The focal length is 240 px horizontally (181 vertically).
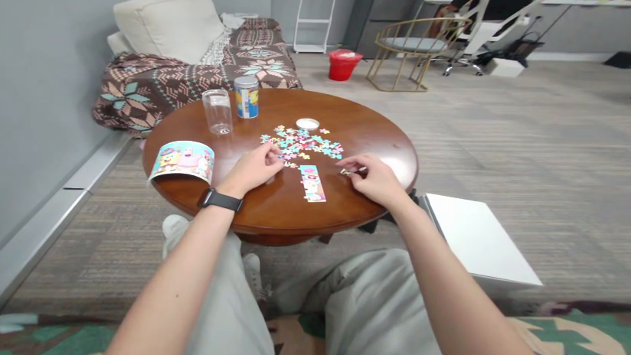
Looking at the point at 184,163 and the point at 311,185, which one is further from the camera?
the point at 311,185

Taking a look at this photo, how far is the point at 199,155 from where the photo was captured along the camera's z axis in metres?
0.391

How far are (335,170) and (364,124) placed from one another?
222 mm

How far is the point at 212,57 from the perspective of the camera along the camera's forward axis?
133.9 cm

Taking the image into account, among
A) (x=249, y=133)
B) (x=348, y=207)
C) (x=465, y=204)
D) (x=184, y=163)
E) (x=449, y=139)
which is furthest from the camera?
(x=449, y=139)

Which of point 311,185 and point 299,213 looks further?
point 311,185

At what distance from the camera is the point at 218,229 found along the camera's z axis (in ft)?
1.028

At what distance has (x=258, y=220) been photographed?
37.8 centimetres

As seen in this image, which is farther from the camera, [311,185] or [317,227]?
[311,185]

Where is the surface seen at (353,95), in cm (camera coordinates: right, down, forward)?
(33.5, -94.6, 206.4)

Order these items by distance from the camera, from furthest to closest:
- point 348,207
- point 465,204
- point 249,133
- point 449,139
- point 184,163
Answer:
point 449,139 → point 465,204 → point 249,133 → point 348,207 → point 184,163

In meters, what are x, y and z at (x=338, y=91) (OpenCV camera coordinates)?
(0.204, -1.000, 2.048)

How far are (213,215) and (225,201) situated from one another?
0.030m

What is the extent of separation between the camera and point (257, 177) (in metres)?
0.371

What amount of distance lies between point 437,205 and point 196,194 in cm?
92.9

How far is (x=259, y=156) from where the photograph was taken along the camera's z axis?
378 millimetres

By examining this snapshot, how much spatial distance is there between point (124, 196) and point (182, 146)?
0.842 meters

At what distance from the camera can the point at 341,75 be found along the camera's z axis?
2.149 metres

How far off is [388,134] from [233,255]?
47.0cm

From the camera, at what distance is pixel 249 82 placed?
1.579 feet

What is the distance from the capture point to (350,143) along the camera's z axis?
543 mm

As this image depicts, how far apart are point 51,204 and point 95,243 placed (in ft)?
0.999

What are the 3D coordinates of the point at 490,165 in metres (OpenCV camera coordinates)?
(0.952, -0.109, 1.565)
